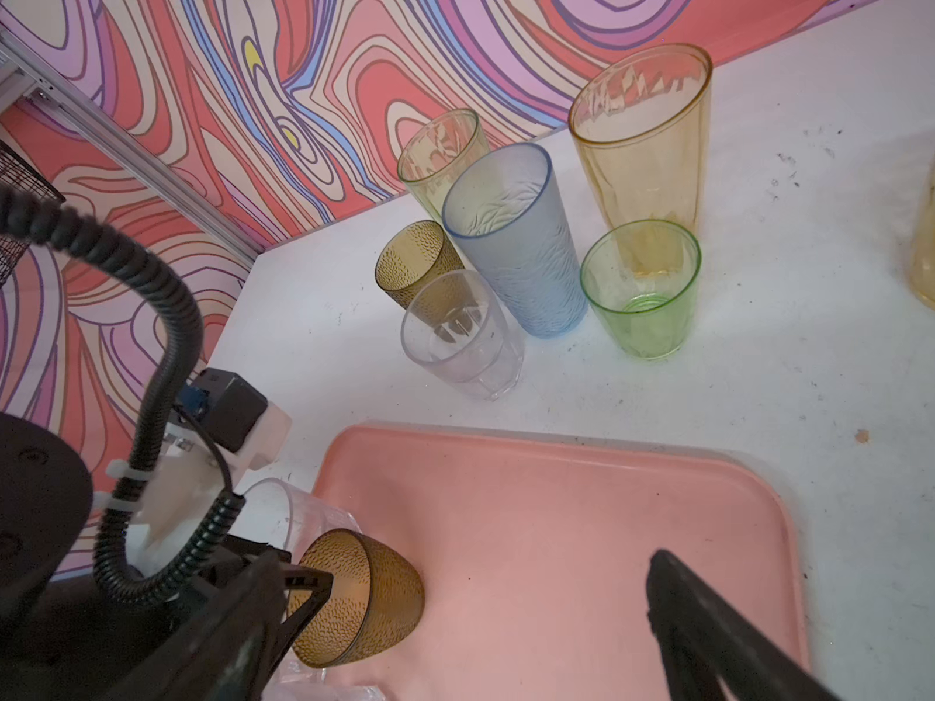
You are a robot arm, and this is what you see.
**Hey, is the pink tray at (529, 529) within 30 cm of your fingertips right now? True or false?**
True

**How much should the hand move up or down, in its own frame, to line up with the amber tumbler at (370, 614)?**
Down 15.2 cm.

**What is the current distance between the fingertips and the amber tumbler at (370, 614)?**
Roughly 17.9 cm.

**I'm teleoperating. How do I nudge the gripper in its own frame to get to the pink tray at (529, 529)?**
Right 5.5 cm, down 15.2 cm, forward 13.9 cm.

